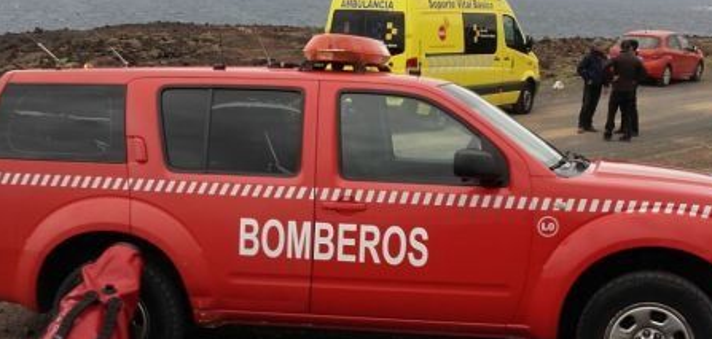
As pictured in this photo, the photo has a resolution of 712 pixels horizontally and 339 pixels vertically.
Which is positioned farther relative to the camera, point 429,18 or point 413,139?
point 429,18

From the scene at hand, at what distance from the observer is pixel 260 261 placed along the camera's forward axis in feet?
18.2

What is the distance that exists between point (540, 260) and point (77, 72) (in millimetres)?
2712

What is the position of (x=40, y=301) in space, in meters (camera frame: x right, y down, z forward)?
(-1.74, 0.73, 5.83)

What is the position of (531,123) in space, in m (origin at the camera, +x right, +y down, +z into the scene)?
(3.20, -0.85, 19.35)

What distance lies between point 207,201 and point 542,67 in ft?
93.2

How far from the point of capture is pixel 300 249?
5499 mm

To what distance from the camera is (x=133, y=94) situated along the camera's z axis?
5.75 meters

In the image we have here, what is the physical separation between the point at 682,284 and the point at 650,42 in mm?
23719

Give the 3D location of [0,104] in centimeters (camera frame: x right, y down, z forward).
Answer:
(-197, -36, 585)

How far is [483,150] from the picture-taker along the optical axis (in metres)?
5.43

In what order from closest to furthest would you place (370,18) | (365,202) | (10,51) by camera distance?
(365,202) → (370,18) → (10,51)

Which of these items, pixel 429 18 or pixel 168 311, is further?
pixel 429 18

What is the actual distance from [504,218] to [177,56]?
34.5m

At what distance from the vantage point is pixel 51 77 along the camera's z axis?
19.1 feet

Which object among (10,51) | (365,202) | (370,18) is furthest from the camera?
(10,51)

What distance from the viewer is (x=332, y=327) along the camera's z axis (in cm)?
560

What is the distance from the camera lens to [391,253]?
5419 millimetres

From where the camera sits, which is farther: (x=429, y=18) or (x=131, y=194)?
(x=429, y=18)

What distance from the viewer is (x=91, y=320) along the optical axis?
5.21 metres

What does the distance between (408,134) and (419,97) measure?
0.68ft

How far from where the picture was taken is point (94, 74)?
584 centimetres

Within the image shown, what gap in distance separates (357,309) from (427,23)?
12156 millimetres
